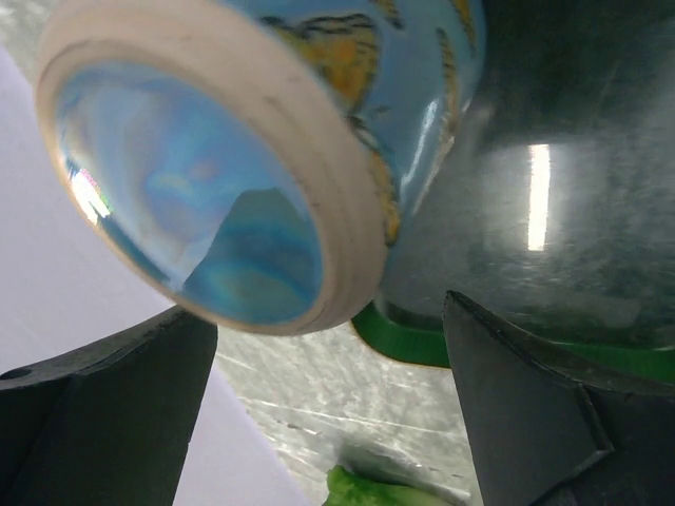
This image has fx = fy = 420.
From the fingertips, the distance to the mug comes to 9.0 cm.
